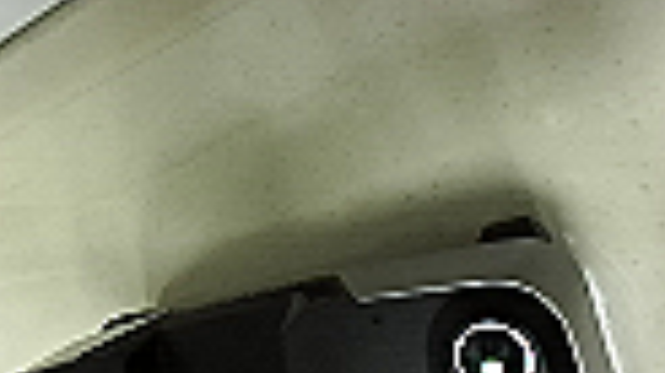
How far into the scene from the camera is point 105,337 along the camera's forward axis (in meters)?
0.596

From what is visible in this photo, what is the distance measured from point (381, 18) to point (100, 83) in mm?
517

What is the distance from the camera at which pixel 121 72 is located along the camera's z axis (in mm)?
861

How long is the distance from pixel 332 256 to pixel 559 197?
0.311 m

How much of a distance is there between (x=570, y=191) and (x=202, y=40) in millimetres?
587

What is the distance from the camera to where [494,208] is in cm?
60.8

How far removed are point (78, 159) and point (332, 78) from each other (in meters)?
0.508

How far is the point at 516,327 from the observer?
1.065 ft

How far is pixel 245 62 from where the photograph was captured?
0.763 metres

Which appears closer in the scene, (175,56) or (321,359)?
(321,359)

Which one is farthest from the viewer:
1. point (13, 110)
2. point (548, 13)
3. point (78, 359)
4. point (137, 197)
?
point (13, 110)

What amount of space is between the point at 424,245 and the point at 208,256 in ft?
1.158

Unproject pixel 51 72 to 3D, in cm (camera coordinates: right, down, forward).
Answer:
(-51.3, -20.7, 92.3)

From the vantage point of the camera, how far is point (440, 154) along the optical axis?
63.9cm

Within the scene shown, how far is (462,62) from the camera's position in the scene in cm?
63.2

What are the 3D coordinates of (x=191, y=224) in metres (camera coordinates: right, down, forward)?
(-0.227, 0.062, 0.799)

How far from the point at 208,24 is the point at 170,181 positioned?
25.9 centimetres

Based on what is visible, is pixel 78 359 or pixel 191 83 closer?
pixel 78 359

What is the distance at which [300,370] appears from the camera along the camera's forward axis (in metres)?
0.400

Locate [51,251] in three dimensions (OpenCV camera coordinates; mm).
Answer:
(-525, 123, 928)

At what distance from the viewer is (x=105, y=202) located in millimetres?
874

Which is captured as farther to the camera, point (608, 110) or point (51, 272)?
point (51, 272)

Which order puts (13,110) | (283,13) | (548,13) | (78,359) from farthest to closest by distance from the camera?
(13,110), (283,13), (548,13), (78,359)
